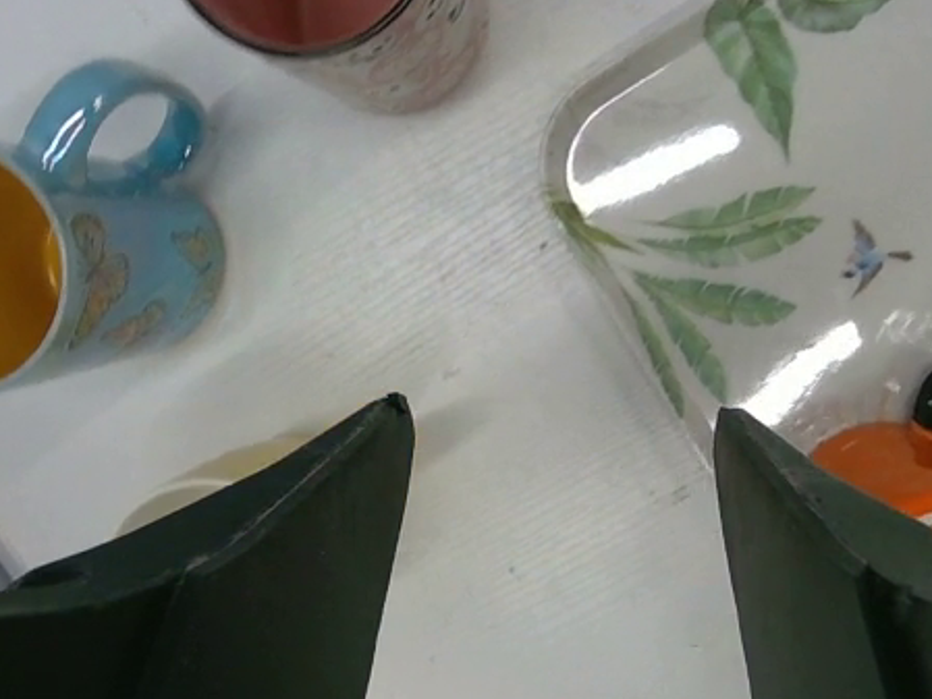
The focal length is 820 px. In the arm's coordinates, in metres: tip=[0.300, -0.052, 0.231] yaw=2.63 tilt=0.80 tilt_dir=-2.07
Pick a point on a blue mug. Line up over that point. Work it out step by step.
Blue mug: at (71, 262)
Going straight down, the gripper lands at: (588, 325)
Error right in the image ≈ -0.164 m
Error up in the image ≈ 0.028 m
Image right, in the arm's axes = (cos(yaw), sin(yaw)) = (cos(2.63), sin(2.63)) = (-0.872, 0.490)
Image up, in the arm's axes = (-sin(yaw), cos(yaw)) = (-0.490, -0.872)
Move = error right · image right + error up · image up = -0.164 · (-0.872, 0.490) + 0.028 · (-0.490, -0.872) = (0.129, -0.105) m
Goal = tip + move = (0.300, -0.052) + (0.129, -0.105) = (0.429, -0.157) m
Length of the move = √(0.129² + (-0.105)²) = 0.166 m
Already lined up (within 0.02 m)? 0.166 ≥ 0.02, so no
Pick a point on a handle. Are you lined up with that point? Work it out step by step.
Handle: at (88, 92)
Going straight down, the gripper lands at: (588, 325)
Error right in the image ≈ -0.165 m
Error up in the image ≈ 0.085 m
Image right, in the arm's axes = (cos(yaw), sin(yaw)) = (cos(2.63), sin(2.63)) = (-0.872, 0.490)
Image up, in the arm's axes = (-sin(yaw), cos(yaw)) = (-0.490, -0.872)
Move = error right · image right + error up · image up = -0.165 · (-0.872, 0.490) + 0.085 · (-0.490, -0.872) = (0.102, -0.155) m
Goal = tip + move = (0.300, -0.052) + (0.102, -0.155) = (0.402, -0.207) m
Length of the move = √(0.102² + (-0.155)²) = 0.186 m
Lined up (within 0.02 m)? 0.186 ≥ 0.02, so no
